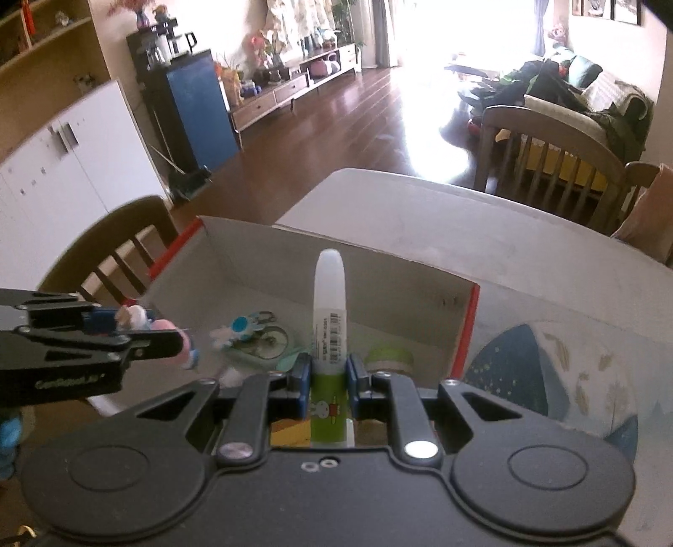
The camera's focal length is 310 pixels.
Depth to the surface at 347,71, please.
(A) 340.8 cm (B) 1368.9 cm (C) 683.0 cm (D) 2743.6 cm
A
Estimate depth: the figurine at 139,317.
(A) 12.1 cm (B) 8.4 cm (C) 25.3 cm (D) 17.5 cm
D
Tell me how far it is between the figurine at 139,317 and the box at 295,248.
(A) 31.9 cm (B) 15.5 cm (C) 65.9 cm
B
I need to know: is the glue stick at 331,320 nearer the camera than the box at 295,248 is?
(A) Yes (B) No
A
